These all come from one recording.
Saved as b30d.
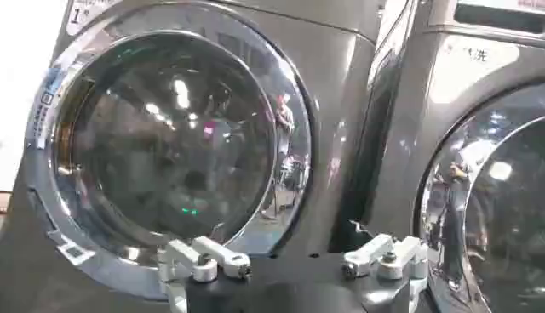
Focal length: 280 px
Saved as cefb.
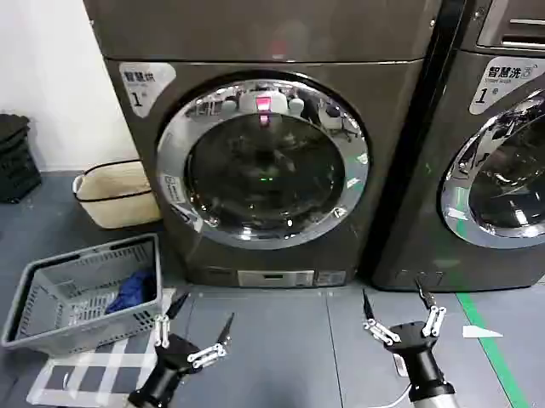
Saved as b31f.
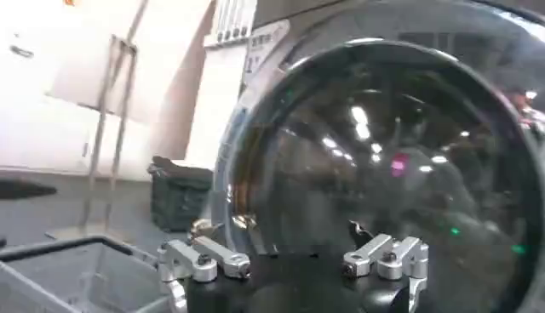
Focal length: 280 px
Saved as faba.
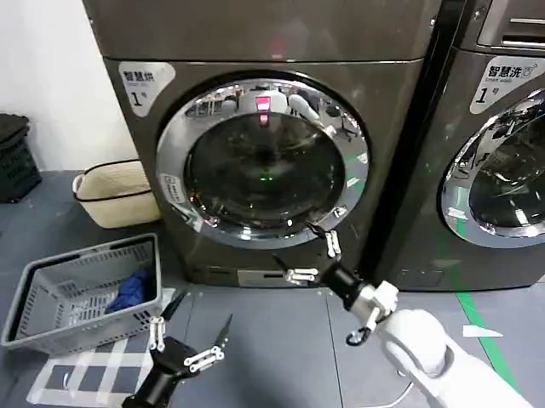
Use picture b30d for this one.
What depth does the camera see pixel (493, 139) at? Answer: The estimated depth of pixel (493, 139) from the camera is 519 millimeters.
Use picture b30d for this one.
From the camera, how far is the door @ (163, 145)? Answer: Relative to the camera, the door @ (163, 145) sits at a depth of 599 millimeters.
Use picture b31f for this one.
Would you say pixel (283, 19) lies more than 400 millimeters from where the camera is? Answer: yes
